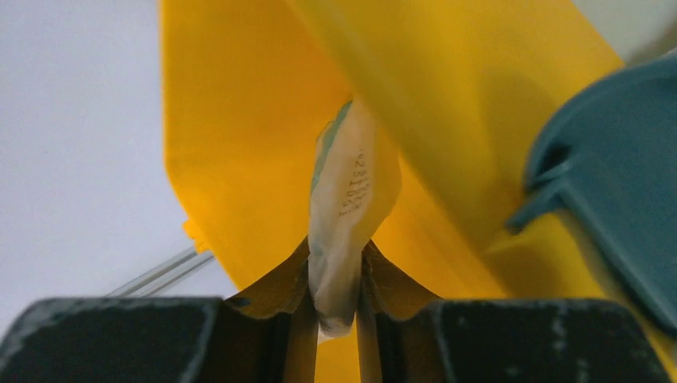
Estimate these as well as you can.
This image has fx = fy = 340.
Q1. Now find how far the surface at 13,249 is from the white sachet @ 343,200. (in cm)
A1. Roughly 46.6 cm

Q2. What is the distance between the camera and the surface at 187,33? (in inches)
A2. Roughly 4.1 in

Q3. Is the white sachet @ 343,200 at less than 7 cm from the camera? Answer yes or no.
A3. No

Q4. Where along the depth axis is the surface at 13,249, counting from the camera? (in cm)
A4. Roughly 38.0 cm

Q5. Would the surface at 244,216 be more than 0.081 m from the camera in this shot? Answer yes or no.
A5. Yes

